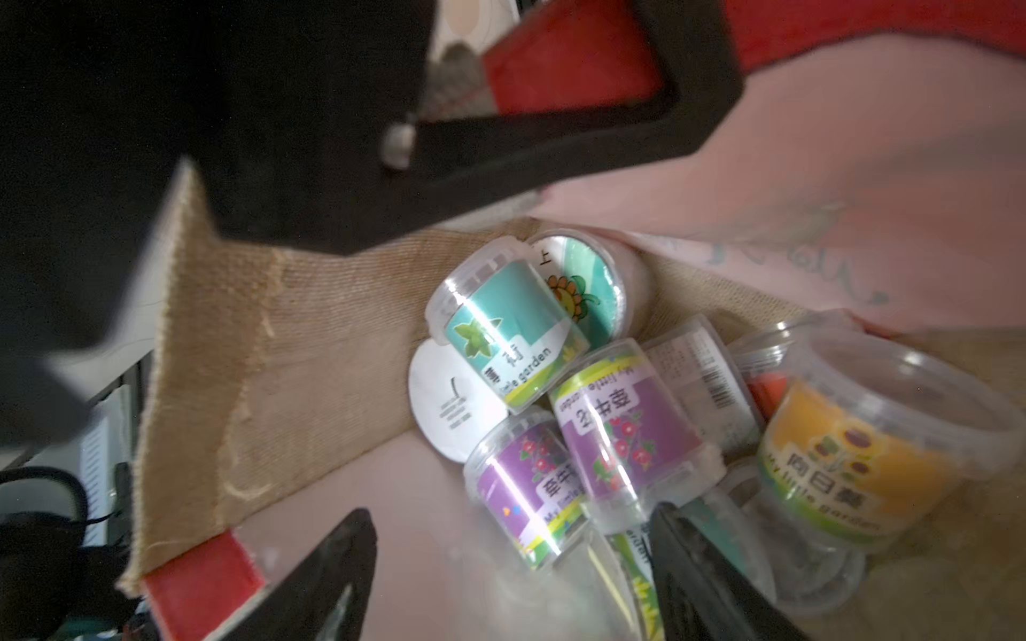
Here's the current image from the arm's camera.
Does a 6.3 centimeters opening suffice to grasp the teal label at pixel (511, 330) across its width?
Yes

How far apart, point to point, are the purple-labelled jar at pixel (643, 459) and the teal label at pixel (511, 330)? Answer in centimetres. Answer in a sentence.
The vector from the purple-labelled jar at pixel (643, 459) to the teal label at pixel (511, 330) has a length of 7.6 centimeters.

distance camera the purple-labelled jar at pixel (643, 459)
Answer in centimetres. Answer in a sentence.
Looking through the camera, the purple-labelled jar at pixel (643, 459) is about 14.9 centimeters away.

